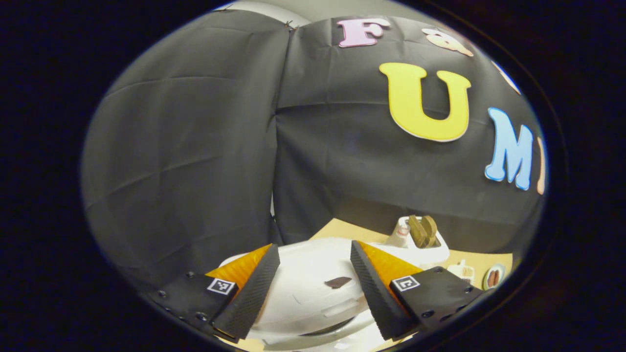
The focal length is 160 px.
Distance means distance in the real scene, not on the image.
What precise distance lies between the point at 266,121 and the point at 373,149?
51.6 centimetres

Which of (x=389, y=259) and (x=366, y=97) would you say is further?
(x=366, y=97)

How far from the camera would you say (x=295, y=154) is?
2.324 feet

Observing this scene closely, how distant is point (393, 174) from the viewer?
19.17 inches

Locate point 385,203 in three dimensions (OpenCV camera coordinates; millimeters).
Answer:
(264, 107, 525)

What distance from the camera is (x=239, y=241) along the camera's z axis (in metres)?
0.695

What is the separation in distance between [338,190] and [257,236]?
21.85 inches

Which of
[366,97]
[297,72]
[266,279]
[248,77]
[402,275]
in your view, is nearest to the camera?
[402,275]

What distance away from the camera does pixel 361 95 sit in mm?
479

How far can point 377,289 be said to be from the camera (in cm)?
6.7

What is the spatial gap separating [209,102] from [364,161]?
0.648 m

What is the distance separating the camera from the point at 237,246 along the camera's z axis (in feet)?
2.263

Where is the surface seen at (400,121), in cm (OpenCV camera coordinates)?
(28.5, -21.0, 42.7)

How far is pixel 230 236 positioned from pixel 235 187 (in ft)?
0.958

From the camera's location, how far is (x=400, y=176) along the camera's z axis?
0.474m

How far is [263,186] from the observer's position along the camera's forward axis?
0.767 meters

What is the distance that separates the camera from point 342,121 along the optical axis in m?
0.549

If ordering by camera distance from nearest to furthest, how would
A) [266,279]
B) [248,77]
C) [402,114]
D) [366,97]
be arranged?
[266,279] < [402,114] < [366,97] < [248,77]

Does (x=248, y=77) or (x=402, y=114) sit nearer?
(x=402, y=114)

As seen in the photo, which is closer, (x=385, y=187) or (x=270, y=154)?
(x=385, y=187)

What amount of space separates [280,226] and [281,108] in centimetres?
76.9

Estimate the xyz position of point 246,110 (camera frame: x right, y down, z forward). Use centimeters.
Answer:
(-29.7, -34.0, 58.9)

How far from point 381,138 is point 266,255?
20.19 inches
